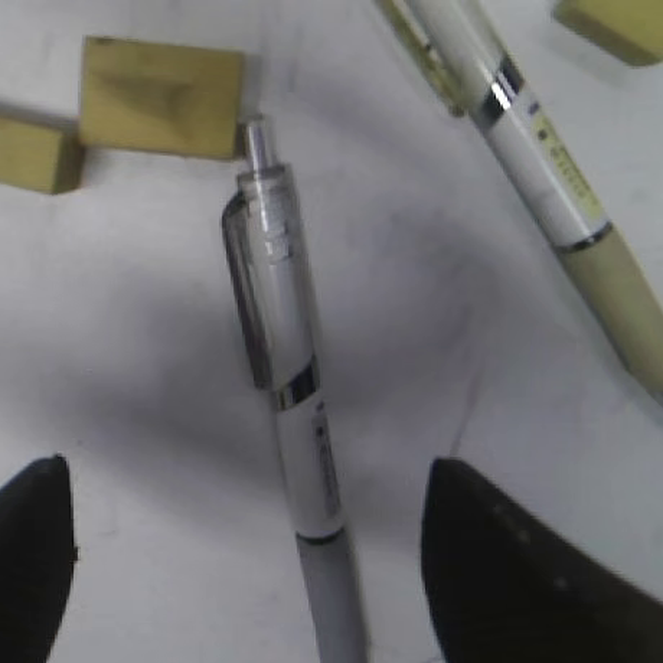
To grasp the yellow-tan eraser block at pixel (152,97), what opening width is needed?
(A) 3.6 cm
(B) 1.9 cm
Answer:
(B) 1.9 cm
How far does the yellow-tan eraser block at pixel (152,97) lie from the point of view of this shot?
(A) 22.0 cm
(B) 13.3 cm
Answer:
(B) 13.3 cm
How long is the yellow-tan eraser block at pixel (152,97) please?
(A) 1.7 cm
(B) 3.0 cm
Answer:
(B) 3.0 cm
